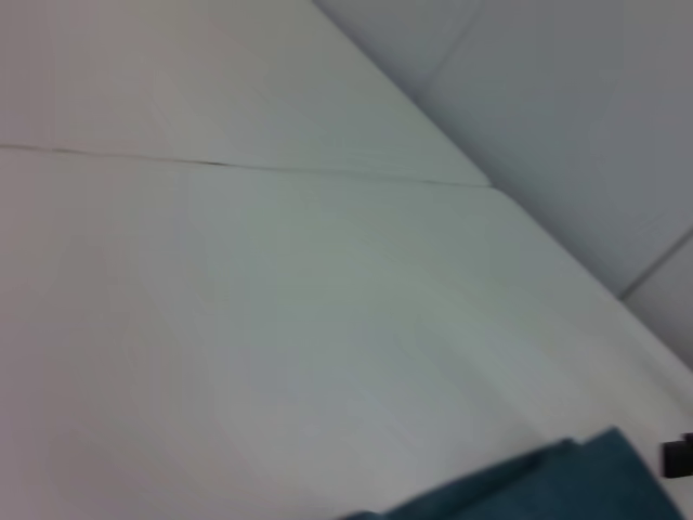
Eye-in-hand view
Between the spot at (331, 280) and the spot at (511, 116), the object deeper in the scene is the spot at (511, 116).
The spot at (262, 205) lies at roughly 45.5cm from the camera.
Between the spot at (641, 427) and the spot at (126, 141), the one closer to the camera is the spot at (126, 141).
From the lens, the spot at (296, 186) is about 50.7cm away.
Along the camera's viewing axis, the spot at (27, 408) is 24.1cm out.
